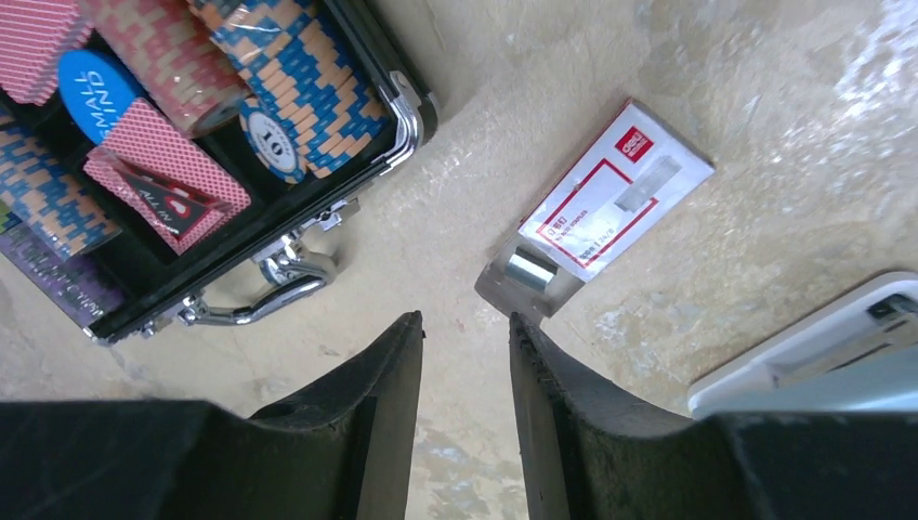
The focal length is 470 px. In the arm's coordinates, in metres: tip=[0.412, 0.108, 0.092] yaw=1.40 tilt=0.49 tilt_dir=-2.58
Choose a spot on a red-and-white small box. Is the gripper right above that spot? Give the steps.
Red-and-white small box: pixel (642, 168)
Spot straight below the gripper: (522, 249)
Offset right in the image ~ 0.046 m
Offset up in the image ~ 0.045 m
Image right, in the arm's axes = (cos(yaw), sin(yaw)) = (cos(1.40), sin(1.40)) = (0.170, 0.985)
Image up, in the arm's axes = (-sin(yaw), cos(yaw)) = (-0.985, 0.170)
Move = offset right * image right + offset up * image up = 0.046 * (0.170, 0.985) + 0.045 * (-0.985, 0.170) = (-0.037, 0.053) m
Target = tip + move = (0.412, 0.108) + (-0.037, 0.053) = (0.375, 0.161) m
Length of the move = sqrt((-0.037)**2 + 0.053**2) = 0.065 m
Lined up (within 0.02 m)? 0.065 >= 0.02, so no
